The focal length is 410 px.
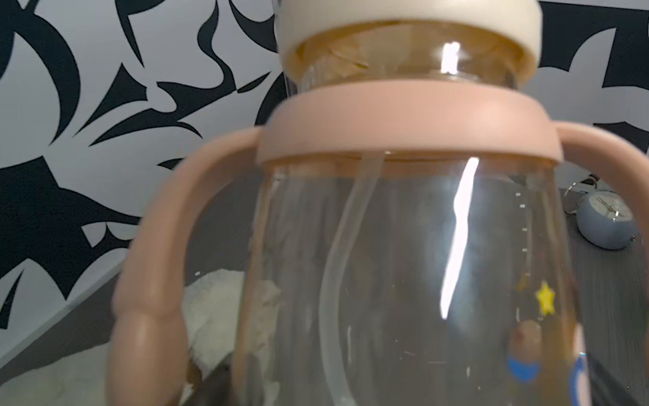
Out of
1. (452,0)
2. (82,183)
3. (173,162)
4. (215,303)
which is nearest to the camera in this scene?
(452,0)

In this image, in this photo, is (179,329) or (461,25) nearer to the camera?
(461,25)

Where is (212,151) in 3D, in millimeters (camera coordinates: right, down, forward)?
(-21, -10, 87)

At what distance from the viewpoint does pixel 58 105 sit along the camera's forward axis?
1.895 ft

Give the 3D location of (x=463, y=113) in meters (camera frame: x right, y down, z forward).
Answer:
(0.021, -0.013, 0.058)

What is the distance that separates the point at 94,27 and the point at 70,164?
172mm

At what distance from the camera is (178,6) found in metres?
0.67

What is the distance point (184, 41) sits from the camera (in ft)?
2.30

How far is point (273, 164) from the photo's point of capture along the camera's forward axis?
0.243 ft

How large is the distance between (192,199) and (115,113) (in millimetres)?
624

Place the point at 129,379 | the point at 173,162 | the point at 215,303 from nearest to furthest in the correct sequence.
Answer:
1. the point at 129,379
2. the point at 215,303
3. the point at 173,162

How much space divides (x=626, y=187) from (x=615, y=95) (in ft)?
2.37

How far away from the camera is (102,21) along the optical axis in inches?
23.15

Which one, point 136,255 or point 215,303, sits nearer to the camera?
point 136,255

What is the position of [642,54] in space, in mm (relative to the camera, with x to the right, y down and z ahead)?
(515, -223, 564)

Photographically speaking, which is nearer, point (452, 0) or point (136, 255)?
point (452, 0)

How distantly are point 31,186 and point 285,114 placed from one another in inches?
24.27

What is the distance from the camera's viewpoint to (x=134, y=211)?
0.71 metres

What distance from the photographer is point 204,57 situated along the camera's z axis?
740 mm

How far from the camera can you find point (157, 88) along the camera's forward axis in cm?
68.3

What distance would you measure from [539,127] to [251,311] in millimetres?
56

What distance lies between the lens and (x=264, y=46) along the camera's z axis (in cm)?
85.4
